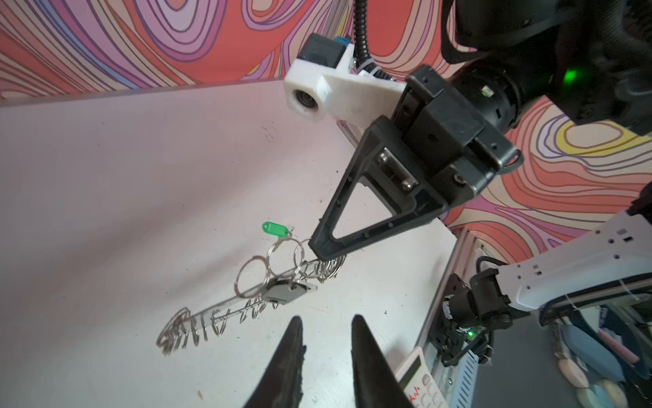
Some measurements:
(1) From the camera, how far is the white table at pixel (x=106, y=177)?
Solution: around 14.0 inches
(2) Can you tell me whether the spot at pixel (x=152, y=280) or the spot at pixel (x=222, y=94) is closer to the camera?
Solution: the spot at pixel (x=152, y=280)
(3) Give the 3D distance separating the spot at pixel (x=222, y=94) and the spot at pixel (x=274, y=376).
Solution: around 25.3 inches
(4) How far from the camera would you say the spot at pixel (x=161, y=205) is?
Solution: around 14.6 inches
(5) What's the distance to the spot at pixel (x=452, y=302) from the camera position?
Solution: around 18.9 inches
